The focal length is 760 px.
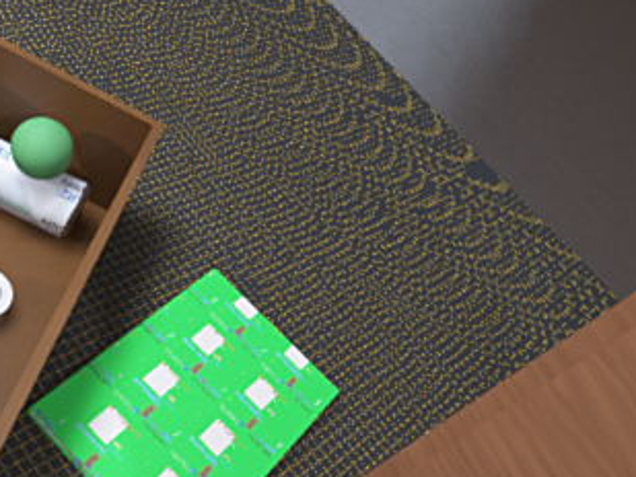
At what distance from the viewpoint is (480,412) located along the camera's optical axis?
296 millimetres

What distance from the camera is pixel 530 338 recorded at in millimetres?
922

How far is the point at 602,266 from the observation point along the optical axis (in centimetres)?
241.1

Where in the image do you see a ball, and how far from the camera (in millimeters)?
(42, 149), 582 millimeters

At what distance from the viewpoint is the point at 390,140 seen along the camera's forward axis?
3.397 ft

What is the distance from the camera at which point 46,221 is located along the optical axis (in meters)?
0.626

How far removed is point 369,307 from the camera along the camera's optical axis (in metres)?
0.815

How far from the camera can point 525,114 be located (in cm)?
279.8

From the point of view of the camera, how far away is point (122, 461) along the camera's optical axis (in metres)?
0.552

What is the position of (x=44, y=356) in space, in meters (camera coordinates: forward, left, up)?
(0.450, 0.168, -0.073)
